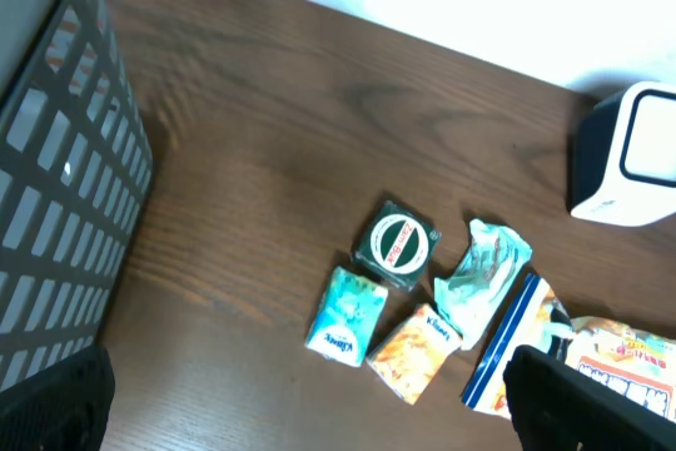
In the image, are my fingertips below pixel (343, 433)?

No.

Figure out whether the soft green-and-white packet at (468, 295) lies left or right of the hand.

Going by the photo, right.

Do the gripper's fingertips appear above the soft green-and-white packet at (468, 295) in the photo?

No.

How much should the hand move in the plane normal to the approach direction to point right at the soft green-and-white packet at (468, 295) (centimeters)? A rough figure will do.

Move the gripper 15cm right and 14cm down.

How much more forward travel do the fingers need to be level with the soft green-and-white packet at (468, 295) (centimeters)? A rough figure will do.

Around 23cm forward.

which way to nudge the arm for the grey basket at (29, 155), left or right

The answer is left.

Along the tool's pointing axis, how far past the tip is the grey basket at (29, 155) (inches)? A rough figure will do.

Close to 3in.

